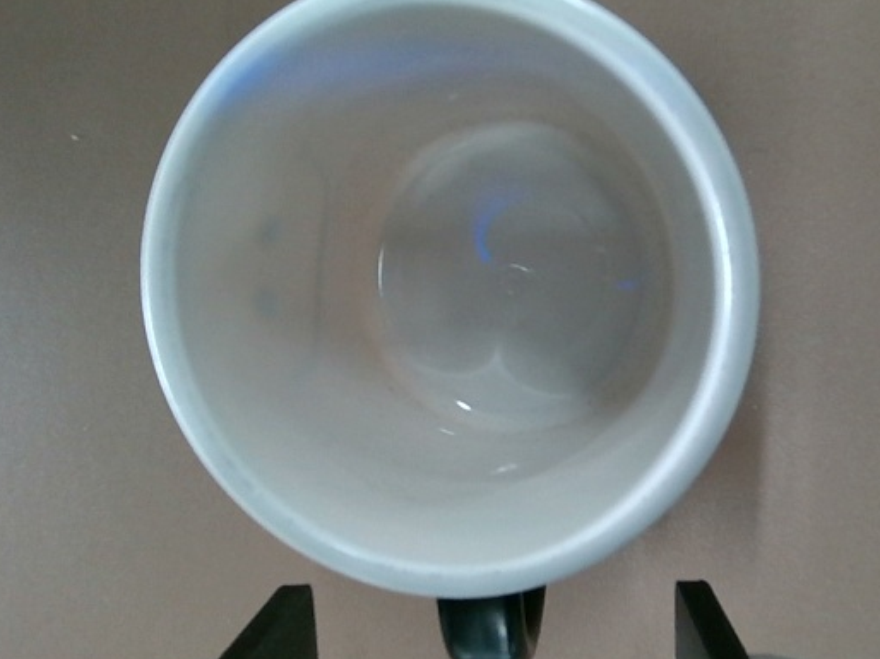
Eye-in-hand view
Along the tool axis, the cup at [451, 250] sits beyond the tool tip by 3.0cm.
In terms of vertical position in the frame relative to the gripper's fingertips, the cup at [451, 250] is further up.
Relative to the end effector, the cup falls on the left.
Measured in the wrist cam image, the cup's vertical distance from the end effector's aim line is 8.6cm up.
